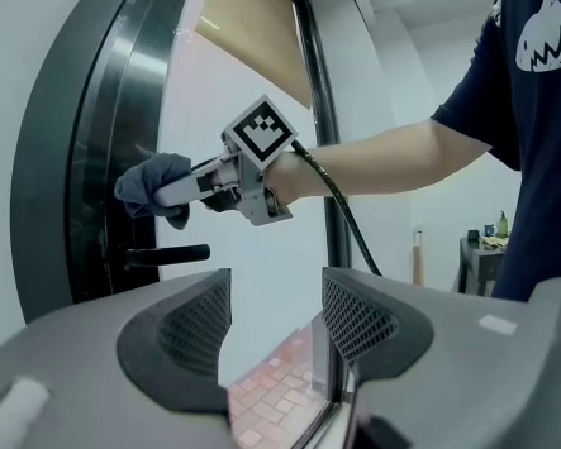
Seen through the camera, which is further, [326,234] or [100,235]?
[326,234]

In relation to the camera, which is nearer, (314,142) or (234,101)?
(234,101)

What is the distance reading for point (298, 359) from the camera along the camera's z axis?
26.52 inches

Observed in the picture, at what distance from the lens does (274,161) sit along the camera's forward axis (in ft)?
0.733

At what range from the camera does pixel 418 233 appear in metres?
1.028

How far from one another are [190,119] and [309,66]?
0.769 meters

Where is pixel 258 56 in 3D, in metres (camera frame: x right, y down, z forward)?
(-0.064, -0.504, 0.434)

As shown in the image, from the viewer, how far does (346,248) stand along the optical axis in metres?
0.842

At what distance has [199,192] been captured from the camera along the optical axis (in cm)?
20.4

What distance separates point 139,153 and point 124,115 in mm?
62

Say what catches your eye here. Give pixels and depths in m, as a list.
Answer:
- black lever handle (163, 256): 0.242 m
- cloth (151, 185): 0.196 m

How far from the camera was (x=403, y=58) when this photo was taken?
34.22 inches

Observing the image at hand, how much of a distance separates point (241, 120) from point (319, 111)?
74.0 centimetres

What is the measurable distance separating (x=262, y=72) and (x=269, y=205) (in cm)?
48.8

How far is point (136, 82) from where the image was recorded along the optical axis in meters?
0.199

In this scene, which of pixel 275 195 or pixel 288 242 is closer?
pixel 275 195

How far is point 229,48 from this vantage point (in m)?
0.351

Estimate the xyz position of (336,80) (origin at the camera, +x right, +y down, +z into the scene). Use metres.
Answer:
(0.291, -0.708, 0.761)
